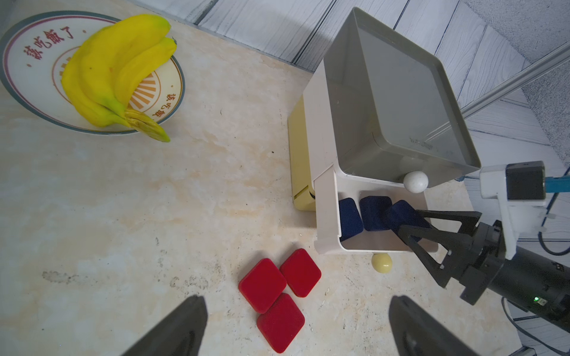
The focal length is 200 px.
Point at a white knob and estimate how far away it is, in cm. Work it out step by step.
Position in the image: (416, 181)
Endpoints: (415, 171), (415, 192)
Span in pixels = 192 − 171 = 21 px
Real span ≈ 2.7 cm
Depth = focal length × real span / span in pixels = 200 × 2.7 / 21 = 25.7 cm
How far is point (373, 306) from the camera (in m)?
0.382
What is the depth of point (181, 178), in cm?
30.5
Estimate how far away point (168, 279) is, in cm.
26.0
